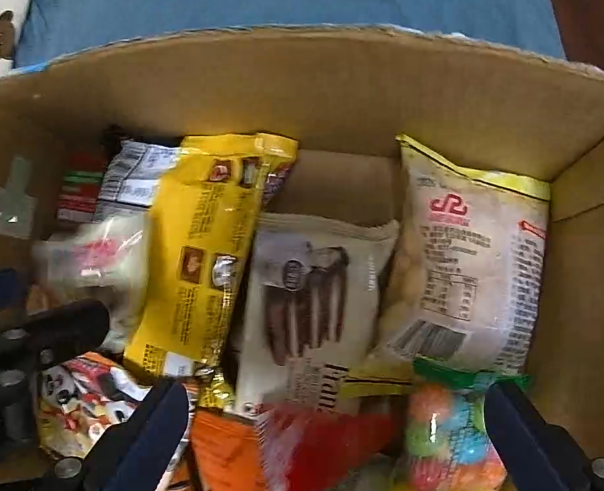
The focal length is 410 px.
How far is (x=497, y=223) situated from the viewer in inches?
6.58

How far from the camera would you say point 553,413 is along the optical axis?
0.15 metres

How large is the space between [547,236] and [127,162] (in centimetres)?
23.9

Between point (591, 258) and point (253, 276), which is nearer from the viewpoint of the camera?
point (591, 258)

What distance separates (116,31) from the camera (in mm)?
650

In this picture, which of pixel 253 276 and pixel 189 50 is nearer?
pixel 189 50

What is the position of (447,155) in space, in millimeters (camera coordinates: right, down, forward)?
(72, -46, 191)

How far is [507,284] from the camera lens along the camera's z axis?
0.533ft

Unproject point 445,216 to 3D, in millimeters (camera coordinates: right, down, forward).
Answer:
(61, -13, 165)

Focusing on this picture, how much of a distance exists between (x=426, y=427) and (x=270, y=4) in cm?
59.8

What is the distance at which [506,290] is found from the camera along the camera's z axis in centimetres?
16.2

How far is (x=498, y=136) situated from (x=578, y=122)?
3.9 cm

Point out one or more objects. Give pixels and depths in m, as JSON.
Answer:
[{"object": "yellow bag", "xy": [206, 245], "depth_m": 0.199}]

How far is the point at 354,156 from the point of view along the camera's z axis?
21.9 centimetres

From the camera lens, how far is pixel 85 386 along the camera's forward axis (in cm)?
19.4

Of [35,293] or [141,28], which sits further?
[141,28]

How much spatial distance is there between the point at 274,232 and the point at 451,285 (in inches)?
3.46

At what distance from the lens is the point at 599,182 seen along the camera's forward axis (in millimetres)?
132
